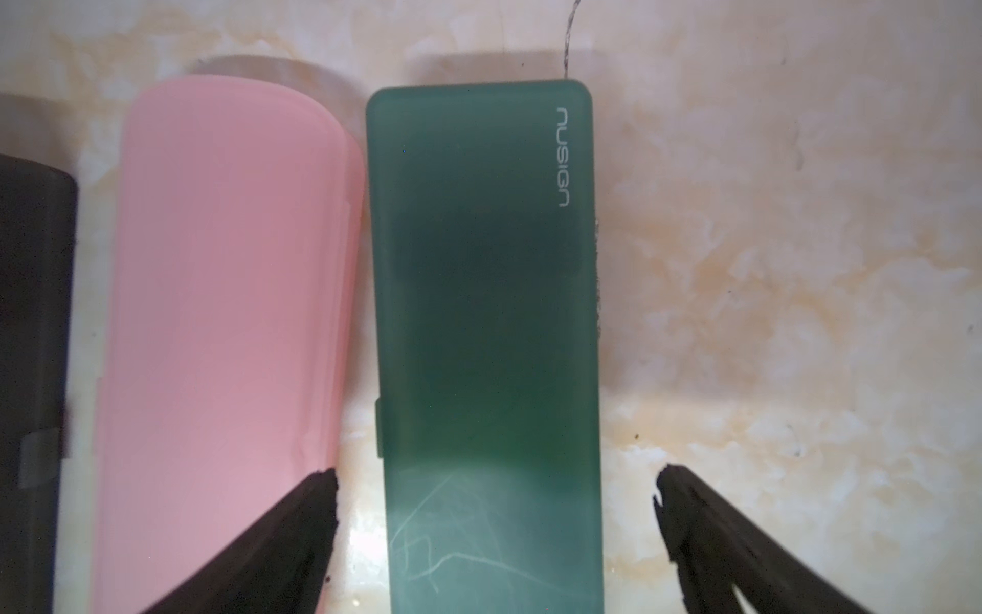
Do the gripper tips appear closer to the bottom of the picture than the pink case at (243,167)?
Yes.
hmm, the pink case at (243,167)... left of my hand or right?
Left.
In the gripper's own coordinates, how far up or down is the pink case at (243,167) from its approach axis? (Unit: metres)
0.074 m up.
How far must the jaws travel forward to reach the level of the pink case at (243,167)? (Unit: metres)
0.060 m.
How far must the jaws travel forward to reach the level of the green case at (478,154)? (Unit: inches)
2.1 in.
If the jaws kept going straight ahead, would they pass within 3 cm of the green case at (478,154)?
No.
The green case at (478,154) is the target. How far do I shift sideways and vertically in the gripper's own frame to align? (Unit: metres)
0.010 m left / 0.079 m up.
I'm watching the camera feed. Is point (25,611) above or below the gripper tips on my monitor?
Below.
